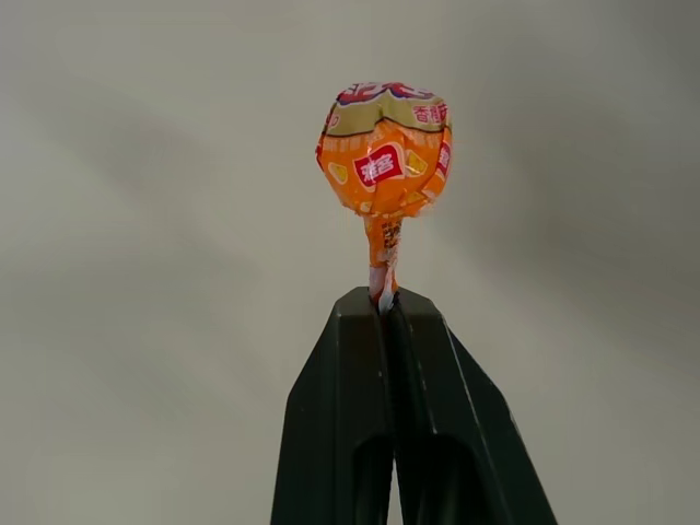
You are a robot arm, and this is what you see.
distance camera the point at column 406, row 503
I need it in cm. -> 6.7 cm
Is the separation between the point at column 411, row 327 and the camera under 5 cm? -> no
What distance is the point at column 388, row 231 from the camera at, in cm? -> 8.5 cm
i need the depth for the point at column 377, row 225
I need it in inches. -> 3.3 in
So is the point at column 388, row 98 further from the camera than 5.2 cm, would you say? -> yes
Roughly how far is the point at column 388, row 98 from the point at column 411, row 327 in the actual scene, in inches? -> 1.8 in
